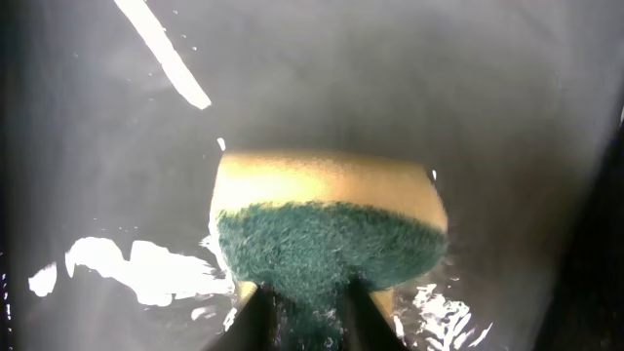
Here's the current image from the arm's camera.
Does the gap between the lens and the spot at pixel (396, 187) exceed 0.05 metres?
yes

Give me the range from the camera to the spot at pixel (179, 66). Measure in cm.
8.3 centimetres

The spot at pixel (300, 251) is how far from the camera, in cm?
7.2 centimetres

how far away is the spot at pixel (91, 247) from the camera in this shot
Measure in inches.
3.7 inches

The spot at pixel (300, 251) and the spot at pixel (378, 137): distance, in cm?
3.9 centimetres

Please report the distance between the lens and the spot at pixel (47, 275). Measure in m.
0.096 metres

